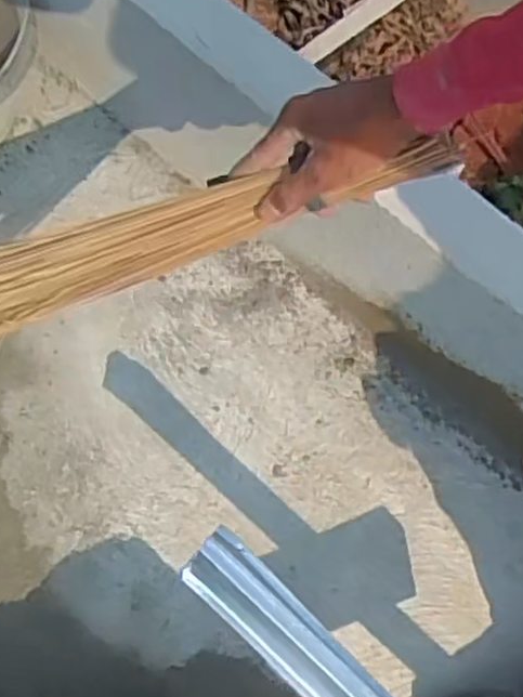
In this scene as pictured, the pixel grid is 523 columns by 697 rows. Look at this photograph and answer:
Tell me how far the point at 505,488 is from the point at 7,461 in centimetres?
60.5

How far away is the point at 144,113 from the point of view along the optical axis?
1.010 m

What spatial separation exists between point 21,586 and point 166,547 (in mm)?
170

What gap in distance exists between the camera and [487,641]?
88.3 centimetres

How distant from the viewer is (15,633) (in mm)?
820

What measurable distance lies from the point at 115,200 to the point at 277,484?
44.3 centimetres

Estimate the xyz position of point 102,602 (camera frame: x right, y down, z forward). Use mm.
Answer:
(-181, 289, 844)

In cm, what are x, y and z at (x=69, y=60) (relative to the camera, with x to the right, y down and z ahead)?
(-26.6, -40.0, 101.7)

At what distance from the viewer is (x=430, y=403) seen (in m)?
0.967

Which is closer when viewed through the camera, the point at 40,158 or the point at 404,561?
the point at 404,561

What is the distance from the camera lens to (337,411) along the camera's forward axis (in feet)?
3.118

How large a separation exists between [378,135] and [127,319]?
51.7 centimetres

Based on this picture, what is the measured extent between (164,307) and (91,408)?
16.2 centimetres

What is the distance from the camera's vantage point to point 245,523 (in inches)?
35.03

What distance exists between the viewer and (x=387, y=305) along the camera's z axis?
0.925 metres

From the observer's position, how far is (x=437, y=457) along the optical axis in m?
0.946

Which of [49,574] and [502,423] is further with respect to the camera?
[502,423]

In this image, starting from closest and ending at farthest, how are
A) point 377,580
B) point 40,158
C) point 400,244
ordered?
point 400,244 → point 377,580 → point 40,158

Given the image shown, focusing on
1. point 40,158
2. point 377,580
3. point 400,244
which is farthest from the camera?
point 40,158

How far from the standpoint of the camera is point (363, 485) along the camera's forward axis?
3.030 ft

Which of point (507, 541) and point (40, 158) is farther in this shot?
point (40, 158)

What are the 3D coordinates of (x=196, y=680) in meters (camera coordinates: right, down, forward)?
(-0.073, 0.366, 0.829)

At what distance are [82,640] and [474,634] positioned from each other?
0.448 m
